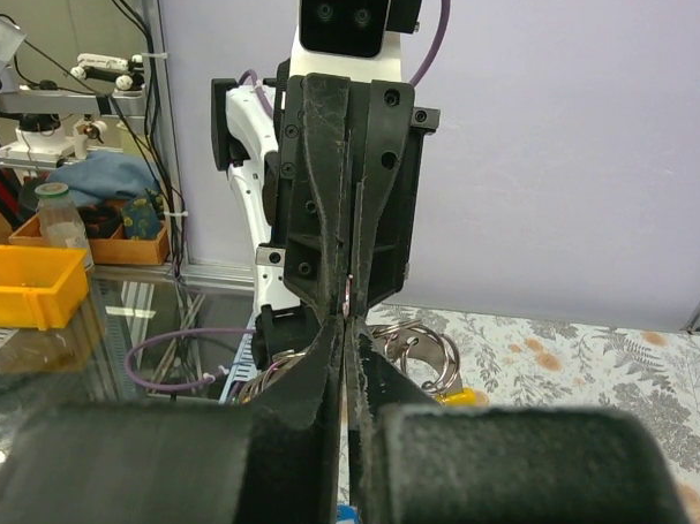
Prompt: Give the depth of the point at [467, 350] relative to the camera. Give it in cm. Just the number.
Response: 72.9

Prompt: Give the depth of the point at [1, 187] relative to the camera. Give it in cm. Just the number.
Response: 145.7

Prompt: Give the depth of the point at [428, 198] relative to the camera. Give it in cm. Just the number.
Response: 78.5

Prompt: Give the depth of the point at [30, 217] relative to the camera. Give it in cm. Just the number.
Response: 107.0

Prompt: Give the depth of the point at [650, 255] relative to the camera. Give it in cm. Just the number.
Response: 81.6

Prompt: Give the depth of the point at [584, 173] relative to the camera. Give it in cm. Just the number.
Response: 74.6

